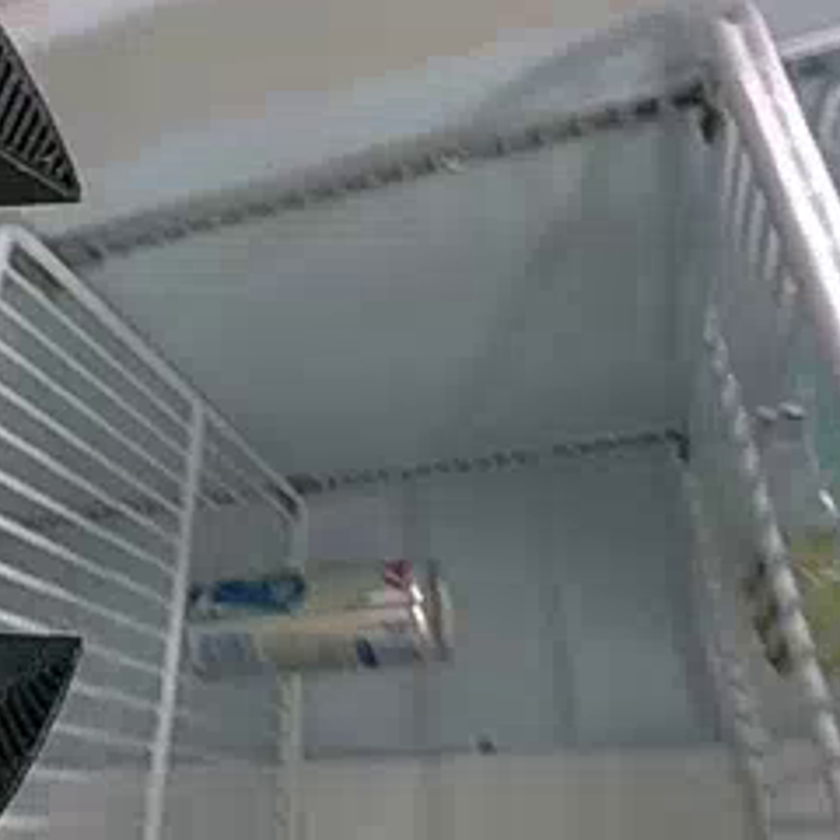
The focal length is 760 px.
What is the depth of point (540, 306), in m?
0.384
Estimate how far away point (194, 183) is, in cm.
31.1
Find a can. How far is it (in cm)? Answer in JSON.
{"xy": [341, 617], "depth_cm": 36.6}
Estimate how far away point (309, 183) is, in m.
0.310
